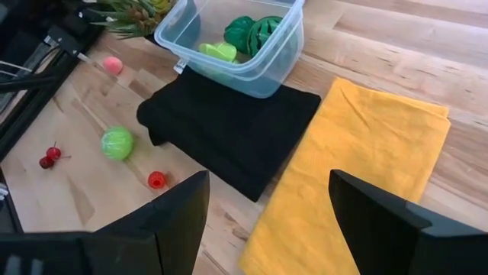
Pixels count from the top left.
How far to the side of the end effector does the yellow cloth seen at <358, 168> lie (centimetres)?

Close to 9.9 cm to the right.

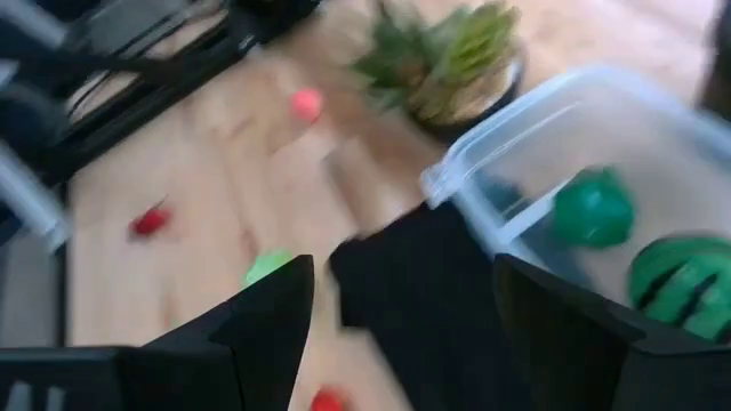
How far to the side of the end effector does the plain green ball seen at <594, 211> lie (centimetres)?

Close to 12.6 cm to the right.

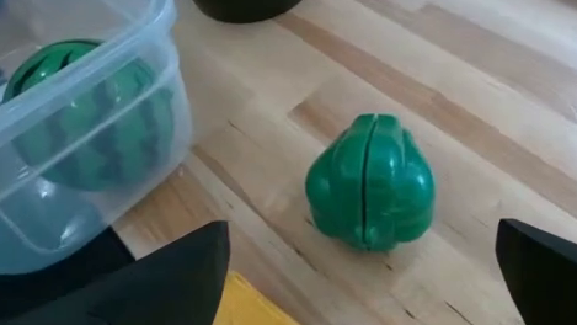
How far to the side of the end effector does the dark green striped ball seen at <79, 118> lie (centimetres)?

Close to 9.0 cm to the left.

